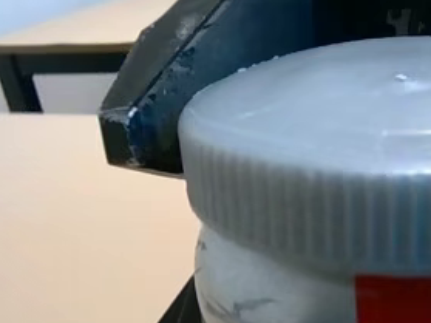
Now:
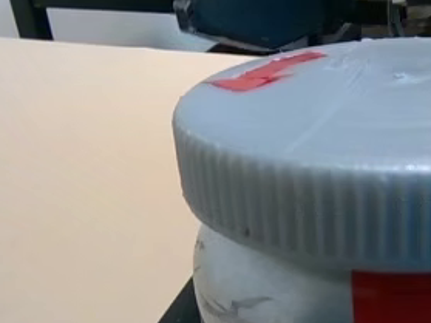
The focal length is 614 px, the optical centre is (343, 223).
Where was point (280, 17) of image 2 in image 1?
hidden
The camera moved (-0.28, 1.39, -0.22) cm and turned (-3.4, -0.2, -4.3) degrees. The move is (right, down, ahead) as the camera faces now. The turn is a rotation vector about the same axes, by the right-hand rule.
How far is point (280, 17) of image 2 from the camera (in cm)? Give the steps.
Match in image 1: hidden, so can't triangulate
Estimated depth ~ 17.7 cm
